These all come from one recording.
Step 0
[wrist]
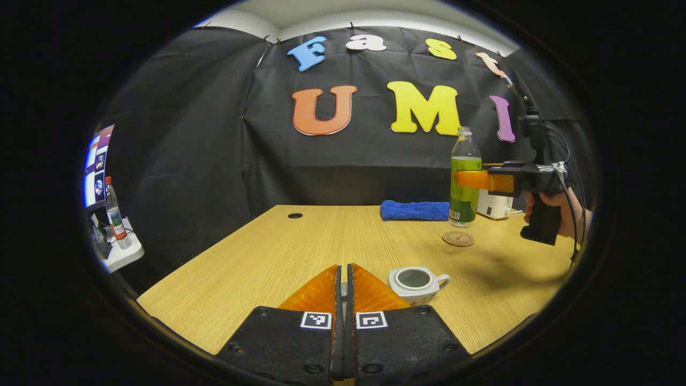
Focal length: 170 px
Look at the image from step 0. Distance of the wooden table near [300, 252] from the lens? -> Its depth is about 33.1 centimetres.
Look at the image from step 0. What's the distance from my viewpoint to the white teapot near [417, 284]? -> That's 17.0 centimetres.
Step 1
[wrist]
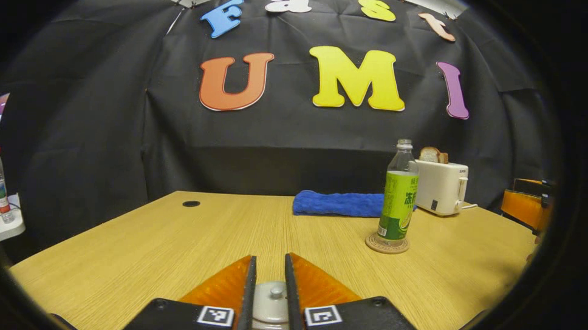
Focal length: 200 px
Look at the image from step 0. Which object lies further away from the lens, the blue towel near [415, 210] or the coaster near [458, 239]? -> The blue towel, by depth.
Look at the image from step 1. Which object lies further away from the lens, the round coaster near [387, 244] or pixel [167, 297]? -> Farther: the round coaster near [387, 244]
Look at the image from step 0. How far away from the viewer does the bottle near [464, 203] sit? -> Close to 21.5 centimetres.
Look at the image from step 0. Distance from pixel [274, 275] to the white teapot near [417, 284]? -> approx 22.1 centimetres
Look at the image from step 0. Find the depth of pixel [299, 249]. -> Roughly 34.8 centimetres.
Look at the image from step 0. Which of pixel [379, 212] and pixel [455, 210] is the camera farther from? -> pixel [379, 212]
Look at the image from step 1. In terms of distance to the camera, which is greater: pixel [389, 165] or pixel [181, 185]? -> That's pixel [181, 185].
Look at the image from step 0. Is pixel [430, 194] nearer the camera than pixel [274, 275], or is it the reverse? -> Pixel [274, 275] is in front.
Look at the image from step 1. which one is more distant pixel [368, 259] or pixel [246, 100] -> Pixel [246, 100] is more distant.
